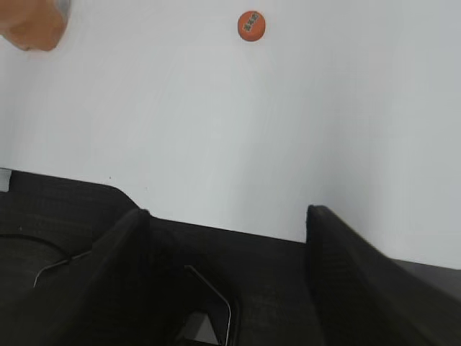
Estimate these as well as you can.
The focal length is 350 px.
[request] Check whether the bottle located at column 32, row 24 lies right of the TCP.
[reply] Nope.
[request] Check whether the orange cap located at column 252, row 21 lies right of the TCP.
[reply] Yep.
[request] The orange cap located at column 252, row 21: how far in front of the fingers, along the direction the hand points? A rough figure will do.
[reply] 30 centimetres.
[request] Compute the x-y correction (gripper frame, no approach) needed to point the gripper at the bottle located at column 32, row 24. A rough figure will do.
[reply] Left by 19 centimetres, up by 5 centimetres.
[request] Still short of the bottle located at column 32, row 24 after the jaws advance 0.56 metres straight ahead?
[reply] Nope.
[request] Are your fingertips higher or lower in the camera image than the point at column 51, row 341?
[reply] Higher.
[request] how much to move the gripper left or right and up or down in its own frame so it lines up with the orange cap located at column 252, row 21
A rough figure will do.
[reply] Right by 3 centimetres, up by 5 centimetres.
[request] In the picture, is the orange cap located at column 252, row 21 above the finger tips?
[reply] Yep.
